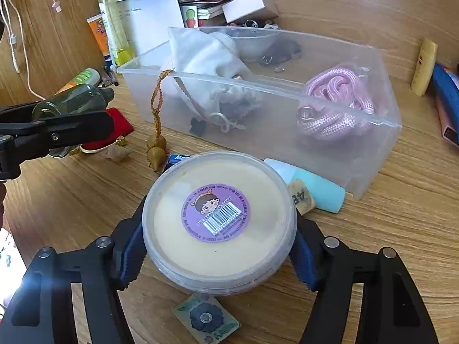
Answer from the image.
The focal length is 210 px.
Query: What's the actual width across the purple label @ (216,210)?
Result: 2.9 cm
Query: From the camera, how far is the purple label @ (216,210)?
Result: The camera is 8.8 cm from the purple label @ (216,210).
